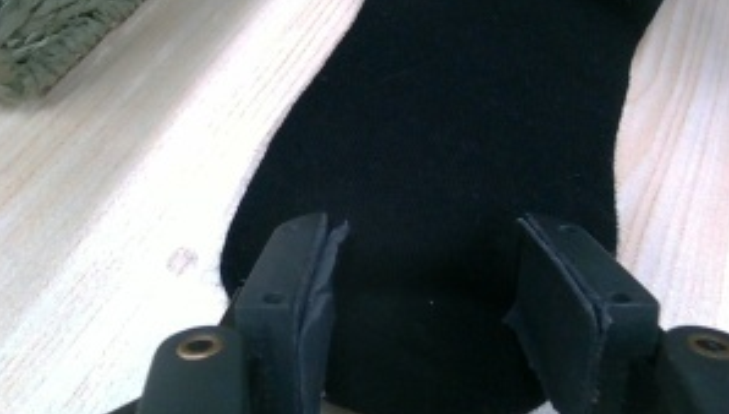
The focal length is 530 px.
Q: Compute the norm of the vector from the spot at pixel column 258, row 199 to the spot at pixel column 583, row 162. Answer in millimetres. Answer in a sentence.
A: The distance from the spot at pixel column 258, row 199 to the spot at pixel column 583, row 162 is 78 mm.
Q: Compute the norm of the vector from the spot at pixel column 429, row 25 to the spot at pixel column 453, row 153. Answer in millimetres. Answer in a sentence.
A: The distance from the spot at pixel column 429, row 25 to the spot at pixel column 453, row 153 is 50 mm.
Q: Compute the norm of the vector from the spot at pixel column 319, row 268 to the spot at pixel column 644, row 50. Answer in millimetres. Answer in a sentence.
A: The distance from the spot at pixel column 319, row 268 to the spot at pixel column 644, row 50 is 138 mm.
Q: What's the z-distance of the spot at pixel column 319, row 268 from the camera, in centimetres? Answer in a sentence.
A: From the lens, the spot at pixel column 319, row 268 is about 8 cm away.
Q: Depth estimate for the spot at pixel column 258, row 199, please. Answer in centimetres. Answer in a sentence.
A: Looking through the camera, the spot at pixel column 258, row 199 is about 11 cm away.
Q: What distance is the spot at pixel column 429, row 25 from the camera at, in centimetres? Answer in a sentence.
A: The distance from the camera to the spot at pixel column 429, row 25 is 15 cm.
